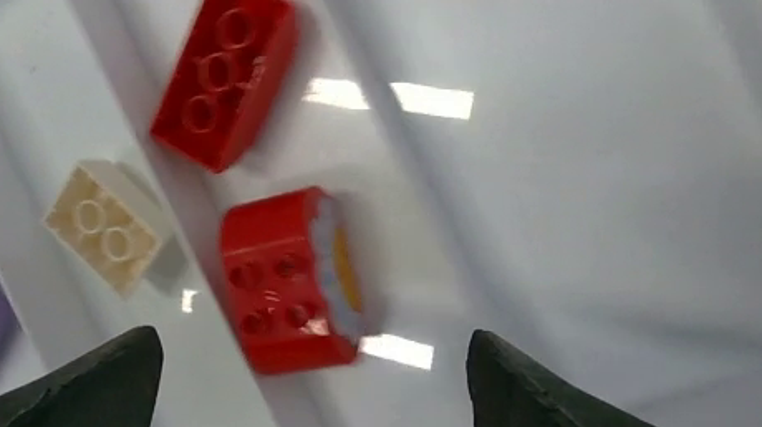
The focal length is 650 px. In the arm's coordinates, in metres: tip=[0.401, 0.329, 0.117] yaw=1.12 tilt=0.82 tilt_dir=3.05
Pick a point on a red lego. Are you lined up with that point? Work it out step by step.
Red lego: pixel (239, 52)
Where the gripper would land if it went straight down: (412, 286)
Offset right in the image ≈ -0.052 m
Offset up in the image ≈ 0.080 m
Image right, in the arm's axes = (cos(yaw), sin(yaw)) = (cos(1.12), sin(1.12)) = (0.436, 0.900)
Image up, in the arm's axes = (-sin(yaw), cos(yaw)) = (-0.900, 0.436)
Move = offset right * image right + offset up * image up = -0.052 * (0.436, 0.900) + 0.080 * (-0.900, 0.436) = (-0.095, -0.012) m
Target = tip + move = (0.401, 0.329) + (-0.095, -0.012) = (0.306, 0.317) m
Distance to move = sqrt((-0.095)^2 + (-0.012)^2) = 0.096 m
Lined up (within 0.02 m)? 0.096 >= 0.02, so no
